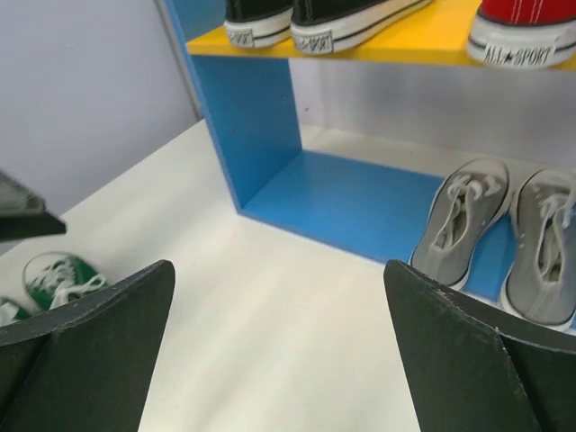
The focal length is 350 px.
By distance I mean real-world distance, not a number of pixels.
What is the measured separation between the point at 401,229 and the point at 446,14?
0.266m

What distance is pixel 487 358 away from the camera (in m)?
0.075

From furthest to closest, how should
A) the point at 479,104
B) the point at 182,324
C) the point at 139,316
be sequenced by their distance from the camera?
the point at 479,104 > the point at 182,324 > the point at 139,316

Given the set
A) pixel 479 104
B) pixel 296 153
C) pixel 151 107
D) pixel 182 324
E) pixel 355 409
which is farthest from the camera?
pixel 151 107

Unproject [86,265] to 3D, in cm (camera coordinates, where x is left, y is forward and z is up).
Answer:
(30.0, 52.2, -6.9)

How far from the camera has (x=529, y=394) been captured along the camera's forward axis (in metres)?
0.062

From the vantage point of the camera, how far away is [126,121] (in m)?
0.813

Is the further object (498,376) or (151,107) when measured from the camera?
(151,107)

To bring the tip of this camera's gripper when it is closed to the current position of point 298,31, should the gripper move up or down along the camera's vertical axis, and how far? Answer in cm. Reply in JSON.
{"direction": "up", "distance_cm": 17.8}

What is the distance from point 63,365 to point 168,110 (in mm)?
912

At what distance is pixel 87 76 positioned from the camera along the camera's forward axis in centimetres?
71.9

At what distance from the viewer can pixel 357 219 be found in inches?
20.72

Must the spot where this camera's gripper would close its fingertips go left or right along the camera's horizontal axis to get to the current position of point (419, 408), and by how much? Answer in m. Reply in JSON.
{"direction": "right", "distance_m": 0.046}

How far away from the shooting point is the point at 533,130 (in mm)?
548

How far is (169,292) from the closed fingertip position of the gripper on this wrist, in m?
0.045

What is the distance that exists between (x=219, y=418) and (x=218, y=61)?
426 mm

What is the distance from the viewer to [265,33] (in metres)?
0.339

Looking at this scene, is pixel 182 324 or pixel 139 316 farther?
pixel 182 324

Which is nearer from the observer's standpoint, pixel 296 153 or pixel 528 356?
pixel 528 356

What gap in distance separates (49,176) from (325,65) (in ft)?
1.966

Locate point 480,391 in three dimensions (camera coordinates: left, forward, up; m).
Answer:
(-0.043, 0.077, -0.038)

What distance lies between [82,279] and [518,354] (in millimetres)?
528

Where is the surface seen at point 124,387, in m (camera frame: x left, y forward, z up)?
(0.048, 0.103, -0.049)

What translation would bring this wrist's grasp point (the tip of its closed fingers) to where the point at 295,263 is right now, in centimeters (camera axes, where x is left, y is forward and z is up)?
(-1.5, 34.8, -4.2)

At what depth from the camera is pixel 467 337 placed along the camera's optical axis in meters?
0.083

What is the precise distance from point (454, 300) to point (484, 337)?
0.023 meters

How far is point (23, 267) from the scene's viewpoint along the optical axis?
0.590m
